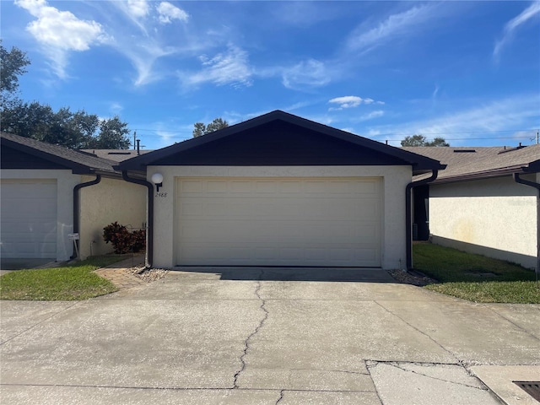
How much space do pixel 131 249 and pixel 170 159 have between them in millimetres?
4376

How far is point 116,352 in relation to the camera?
4.06 metres

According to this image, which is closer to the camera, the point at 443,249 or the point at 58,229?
the point at 58,229

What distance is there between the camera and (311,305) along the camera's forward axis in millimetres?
5789

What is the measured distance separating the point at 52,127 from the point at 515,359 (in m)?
33.2

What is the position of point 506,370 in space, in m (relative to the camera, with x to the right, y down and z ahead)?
(2.36, 1.68, 3.58)

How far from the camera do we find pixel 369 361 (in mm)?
3818

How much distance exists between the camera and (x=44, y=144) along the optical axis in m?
11.2

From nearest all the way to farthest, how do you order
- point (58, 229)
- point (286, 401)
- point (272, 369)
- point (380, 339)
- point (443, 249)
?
point (286, 401) → point (272, 369) → point (380, 339) → point (58, 229) → point (443, 249)

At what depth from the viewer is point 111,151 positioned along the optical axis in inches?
770

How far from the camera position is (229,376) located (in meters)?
3.50

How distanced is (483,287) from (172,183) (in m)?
6.96

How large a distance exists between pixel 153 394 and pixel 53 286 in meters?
4.79

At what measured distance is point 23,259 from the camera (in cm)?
960

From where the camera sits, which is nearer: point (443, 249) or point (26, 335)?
point (26, 335)

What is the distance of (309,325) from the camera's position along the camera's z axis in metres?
4.91

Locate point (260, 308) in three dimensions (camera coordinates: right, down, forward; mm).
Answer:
(-153, 1664, 5641)

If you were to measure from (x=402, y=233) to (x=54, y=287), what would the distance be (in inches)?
291

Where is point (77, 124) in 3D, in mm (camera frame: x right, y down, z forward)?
(-17528, -7096, 32625)

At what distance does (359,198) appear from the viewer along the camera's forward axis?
8703 millimetres

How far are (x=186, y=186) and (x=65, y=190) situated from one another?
3435mm

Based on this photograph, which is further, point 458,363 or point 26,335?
point 26,335

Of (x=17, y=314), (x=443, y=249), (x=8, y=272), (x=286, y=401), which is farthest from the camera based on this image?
(x=443, y=249)
